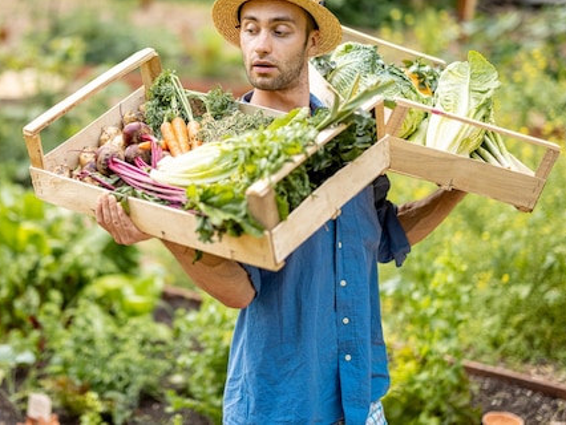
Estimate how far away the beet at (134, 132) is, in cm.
284.4
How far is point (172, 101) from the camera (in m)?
2.93
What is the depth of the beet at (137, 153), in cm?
276.0
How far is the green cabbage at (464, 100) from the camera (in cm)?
302.9
